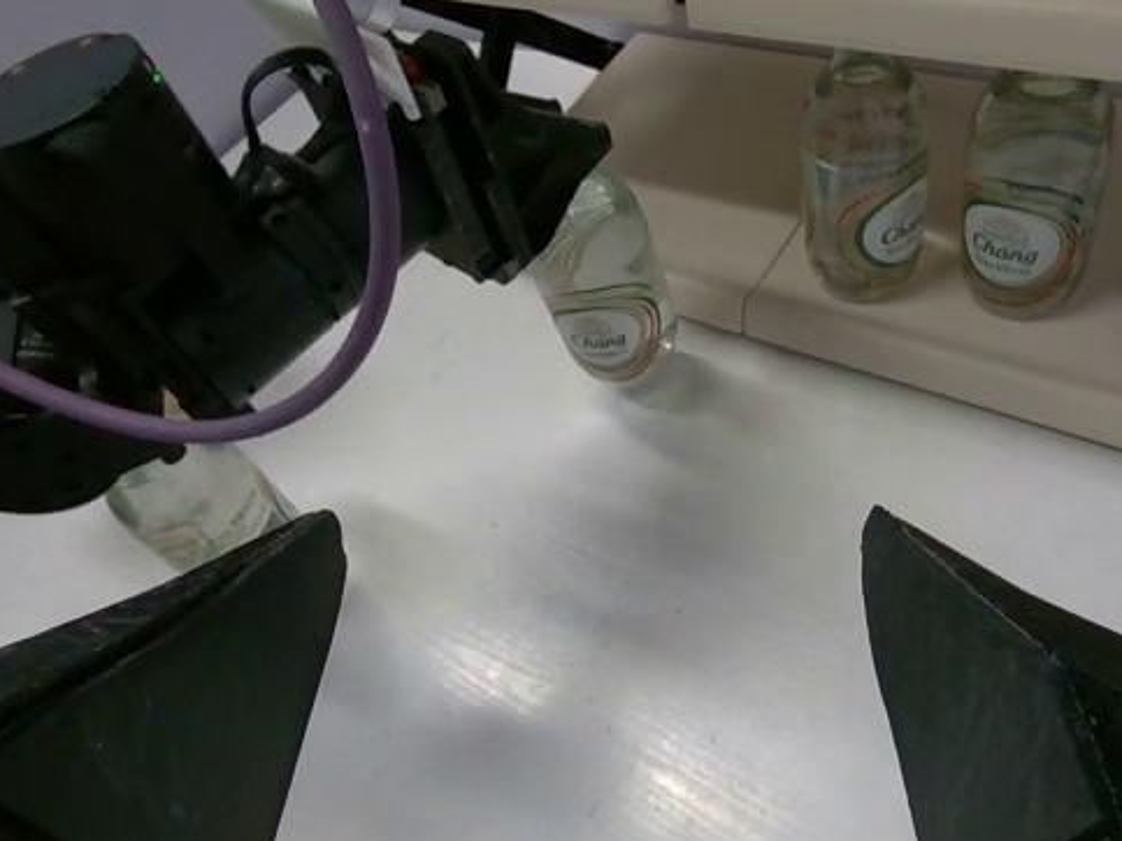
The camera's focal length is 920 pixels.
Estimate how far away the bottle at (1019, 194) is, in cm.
43.6
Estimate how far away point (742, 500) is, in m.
0.495
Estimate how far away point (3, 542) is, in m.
0.609
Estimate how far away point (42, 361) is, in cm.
28.5
